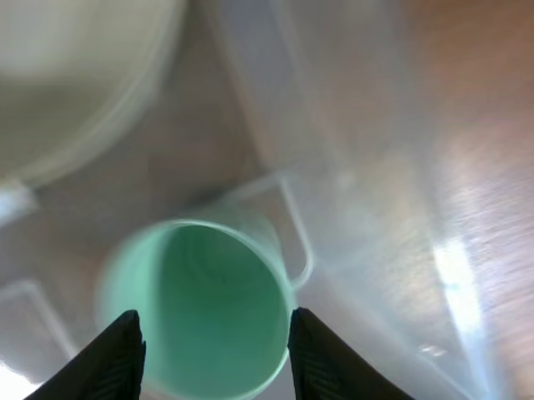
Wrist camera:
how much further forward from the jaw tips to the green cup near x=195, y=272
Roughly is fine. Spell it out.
Twelve centimetres
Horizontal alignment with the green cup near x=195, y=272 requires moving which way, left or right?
Left
